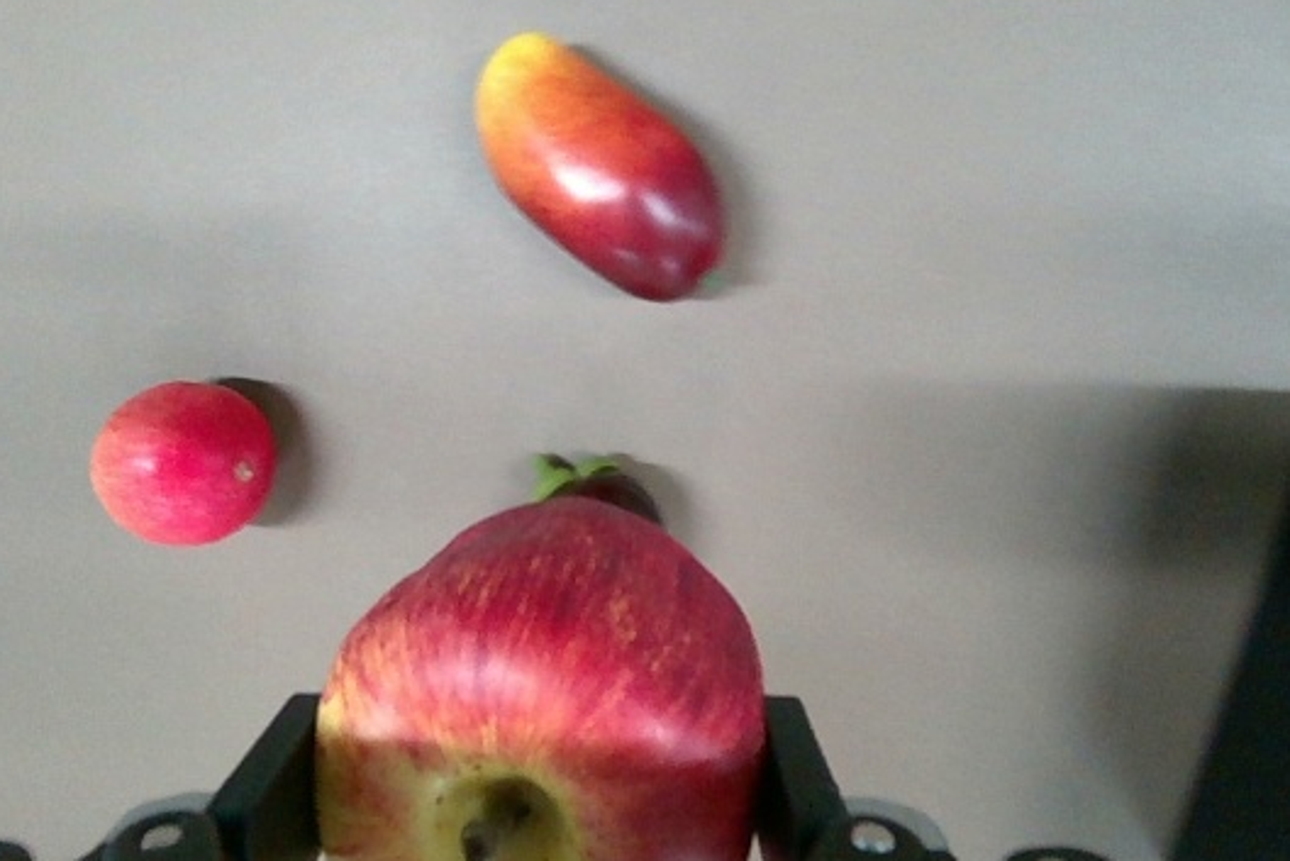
The distance between the camera and the red apple seen at (186, 452) comes out to 41.5 cm.
The breadth of the red apple seen at (186, 452) is about 7.9 cm.
